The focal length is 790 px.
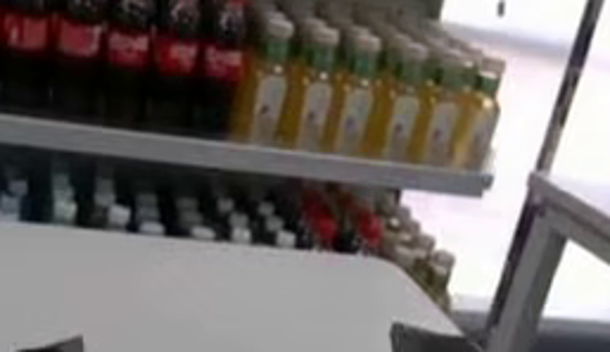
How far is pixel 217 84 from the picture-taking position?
1153mm

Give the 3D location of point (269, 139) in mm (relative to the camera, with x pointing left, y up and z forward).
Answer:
(58, 56, 1203)

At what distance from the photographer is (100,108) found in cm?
111.7

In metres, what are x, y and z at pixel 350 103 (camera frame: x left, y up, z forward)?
(-0.065, 0.111, 1.219)

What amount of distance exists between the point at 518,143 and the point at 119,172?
1060mm

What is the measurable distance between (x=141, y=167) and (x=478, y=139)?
0.574m

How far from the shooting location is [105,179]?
126.8 cm

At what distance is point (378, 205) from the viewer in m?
1.499

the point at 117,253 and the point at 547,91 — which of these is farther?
the point at 547,91

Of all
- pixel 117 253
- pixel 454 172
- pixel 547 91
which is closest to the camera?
pixel 117 253

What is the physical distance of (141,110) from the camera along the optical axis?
3.732 ft

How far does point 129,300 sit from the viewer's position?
0.518m

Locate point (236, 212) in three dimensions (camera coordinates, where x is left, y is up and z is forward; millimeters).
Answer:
(119, -62, 1319)

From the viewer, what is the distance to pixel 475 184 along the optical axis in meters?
1.320

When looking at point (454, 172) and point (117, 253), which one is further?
point (454, 172)

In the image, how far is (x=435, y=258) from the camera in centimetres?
135.6

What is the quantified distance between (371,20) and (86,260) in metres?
0.910

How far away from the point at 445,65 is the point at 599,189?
293 mm

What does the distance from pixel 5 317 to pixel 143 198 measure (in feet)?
2.742

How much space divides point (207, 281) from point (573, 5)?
5.146 ft

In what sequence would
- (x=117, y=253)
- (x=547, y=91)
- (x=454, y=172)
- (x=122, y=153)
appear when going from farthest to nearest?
1. (x=547, y=91)
2. (x=454, y=172)
3. (x=122, y=153)
4. (x=117, y=253)

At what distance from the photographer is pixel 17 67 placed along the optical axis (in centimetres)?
105.6
